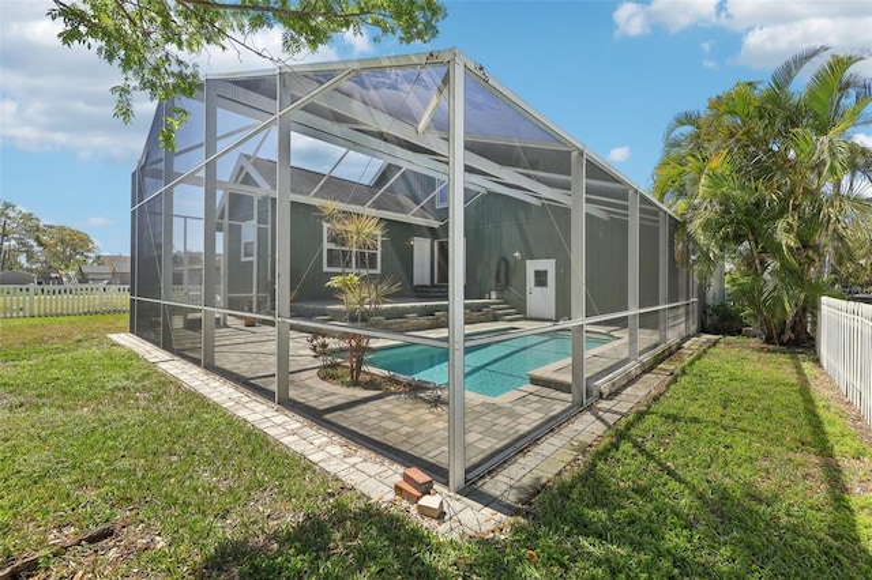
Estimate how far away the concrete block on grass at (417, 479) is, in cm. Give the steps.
Edge pixels: (404, 469), (431, 489)
True size ~ 22.3 cm
Size in pixels = sqrt((431 - 404)**2 + (489 - 469)**2) = 34 px
Focal length ~ 410 px
Depth = focal length * true size / size in pixels = 410 * 22.3 / 34 = 268.9 cm
